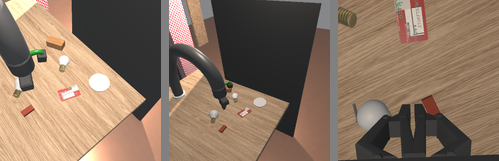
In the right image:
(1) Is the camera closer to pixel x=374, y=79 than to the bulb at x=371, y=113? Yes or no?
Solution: no
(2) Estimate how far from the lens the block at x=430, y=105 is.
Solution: ~25.7 cm
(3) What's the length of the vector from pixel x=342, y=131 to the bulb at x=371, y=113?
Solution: ~12.1 cm
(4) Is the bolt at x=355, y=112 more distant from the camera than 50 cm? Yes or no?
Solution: no
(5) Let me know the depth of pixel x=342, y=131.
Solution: ~27.6 cm
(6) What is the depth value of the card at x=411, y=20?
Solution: ~24.2 cm
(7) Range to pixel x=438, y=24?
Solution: ~24.5 cm
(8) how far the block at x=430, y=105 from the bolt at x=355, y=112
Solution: ~15.5 cm
